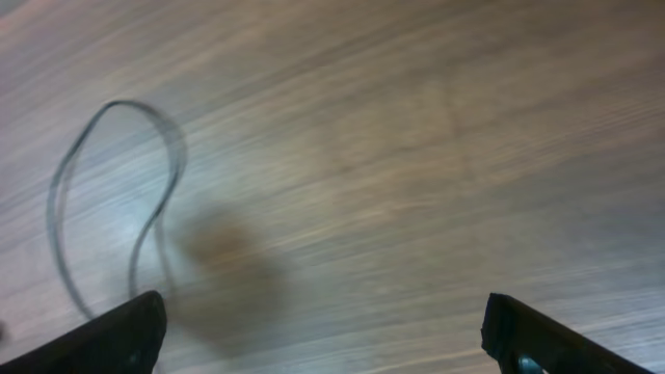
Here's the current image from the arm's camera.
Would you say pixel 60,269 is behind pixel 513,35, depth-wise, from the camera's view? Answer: Yep.
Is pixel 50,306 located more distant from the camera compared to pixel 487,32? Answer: Yep.
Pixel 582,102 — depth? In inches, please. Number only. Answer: 10.1
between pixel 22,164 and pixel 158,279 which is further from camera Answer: pixel 22,164
